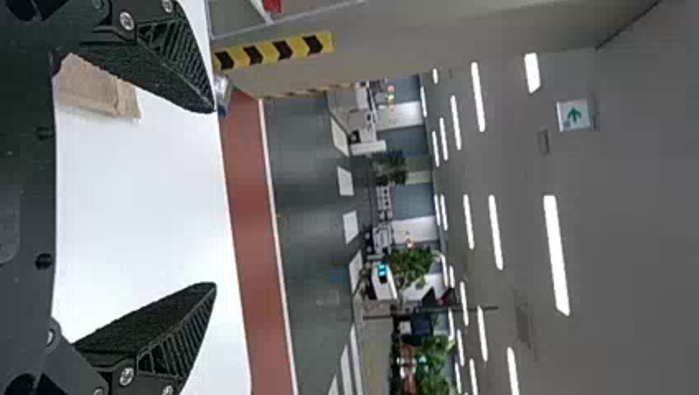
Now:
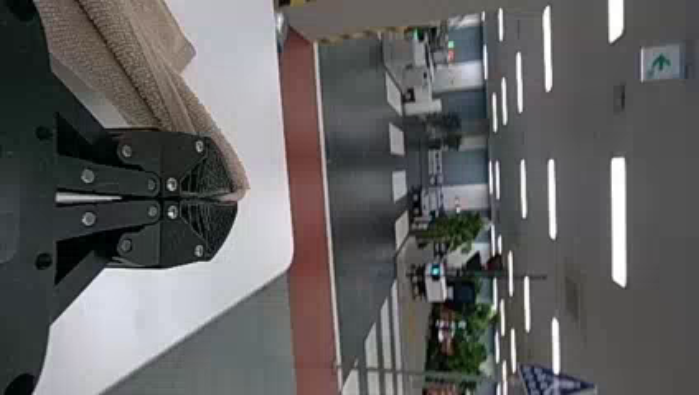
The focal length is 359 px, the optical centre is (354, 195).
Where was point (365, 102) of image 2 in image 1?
[312, 150]
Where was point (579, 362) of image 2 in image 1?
[535, 390]
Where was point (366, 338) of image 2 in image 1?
[328, 391]
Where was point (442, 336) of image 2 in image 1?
[404, 373]
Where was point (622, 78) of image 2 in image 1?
[544, 124]
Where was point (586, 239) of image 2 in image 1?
[529, 270]
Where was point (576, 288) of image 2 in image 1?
[525, 317]
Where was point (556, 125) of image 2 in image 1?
[492, 163]
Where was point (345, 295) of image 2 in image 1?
[303, 352]
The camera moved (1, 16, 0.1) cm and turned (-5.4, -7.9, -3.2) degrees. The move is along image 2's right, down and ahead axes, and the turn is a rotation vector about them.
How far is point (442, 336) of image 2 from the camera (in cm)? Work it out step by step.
Match in image 1: (404, 373)
Lens distortion: small
Corrected for the turn = (404, 373) rotated by (5.4, 7.9, 3.2) degrees = (443, 340)
Parallax in y = 340 - 336 = 4 px, too small to triangulate
Depth by eye ≈ 1009.0 cm
